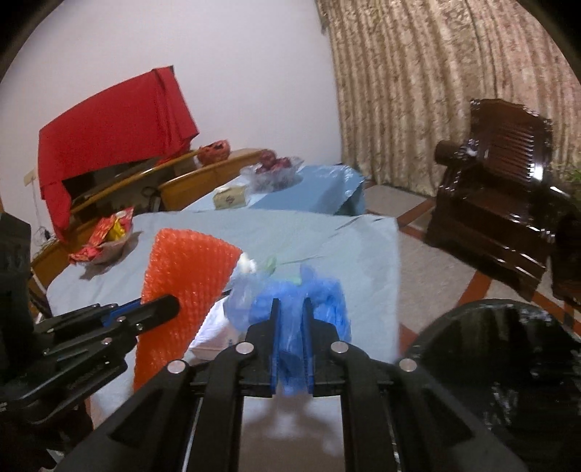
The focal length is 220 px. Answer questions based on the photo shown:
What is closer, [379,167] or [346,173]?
[346,173]

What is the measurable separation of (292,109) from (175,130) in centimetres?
126.4

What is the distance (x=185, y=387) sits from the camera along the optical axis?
59 millimetres

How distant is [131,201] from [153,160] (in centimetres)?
41.9

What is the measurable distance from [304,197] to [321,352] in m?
0.689

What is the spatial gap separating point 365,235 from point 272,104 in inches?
75.42

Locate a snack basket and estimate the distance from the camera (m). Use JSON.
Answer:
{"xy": [108, 236], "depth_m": 0.567}

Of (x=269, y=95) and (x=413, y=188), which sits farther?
(x=413, y=188)

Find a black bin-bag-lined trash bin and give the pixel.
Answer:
[508, 363]

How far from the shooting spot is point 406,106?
156.8 cm

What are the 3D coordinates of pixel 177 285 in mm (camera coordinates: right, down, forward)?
(-80, 27, 142)

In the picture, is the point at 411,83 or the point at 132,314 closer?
the point at 132,314

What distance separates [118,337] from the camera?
8.5 centimetres

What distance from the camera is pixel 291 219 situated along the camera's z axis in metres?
0.584

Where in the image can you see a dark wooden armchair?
(498, 196)

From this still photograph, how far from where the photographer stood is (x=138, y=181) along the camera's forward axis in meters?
1.366

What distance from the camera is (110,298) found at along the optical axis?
414 millimetres

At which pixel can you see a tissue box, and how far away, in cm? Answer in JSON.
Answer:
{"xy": [230, 198], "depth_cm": 72.5}

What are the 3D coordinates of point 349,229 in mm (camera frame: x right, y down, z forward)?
(131, -40, 491)

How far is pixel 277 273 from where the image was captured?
409 mm

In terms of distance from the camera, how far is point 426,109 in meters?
1.428

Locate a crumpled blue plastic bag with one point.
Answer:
(320, 301)

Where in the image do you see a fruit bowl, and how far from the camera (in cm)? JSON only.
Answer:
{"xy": [275, 170], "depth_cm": 78.4}
